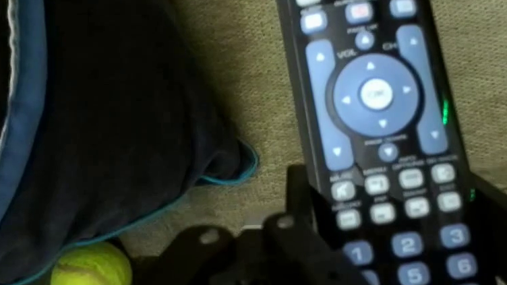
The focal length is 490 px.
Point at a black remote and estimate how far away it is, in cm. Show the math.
Pixel: (375, 108)
Endpoints: (297, 110), (446, 76)
Size in the image = √((446 − 297)² + (110 − 76)²) = 153 px
Real size ≈ 4.7 cm
Distance from the camera = focal length × real size / size in the image = 490 × 4.7 / 153 = 15.1 cm
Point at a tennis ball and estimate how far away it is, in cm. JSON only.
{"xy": [90, 280], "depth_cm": 39.9}
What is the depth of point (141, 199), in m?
0.30
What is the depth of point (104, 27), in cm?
26.9
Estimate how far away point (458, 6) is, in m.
0.33
